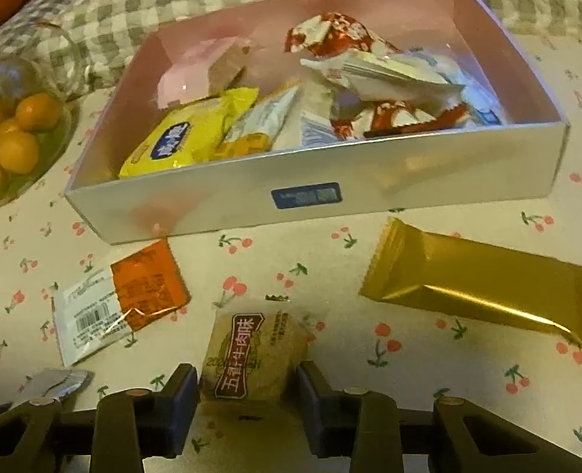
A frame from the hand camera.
<question>From the camera, how far is the spot at x=66, y=379?</question>
<answer>~19.3 cm.</answer>
<question>Measure the spot at x=173, y=41 to the spot at x=516, y=265, straight line.</question>
<answer>~30.5 cm.</answer>
<question>What depth would a depth sensor at the camera report for the spot at x=105, y=149?</question>
<answer>~24.9 cm.</answer>
<question>What is the depth value of the spot at x=516, y=265?</question>
<answer>~16.7 cm.</answer>
<question>What depth would a depth sensor at the camera report for the spot at x=184, y=170?</question>
<answer>~19.5 cm.</answer>
<question>depth from camera for the spot at x=531, y=199</question>
<answer>~19.6 cm.</answer>
<question>Distance of the spot at x=539, y=254 from the lens?</question>
<answer>~17.7 cm.</answer>
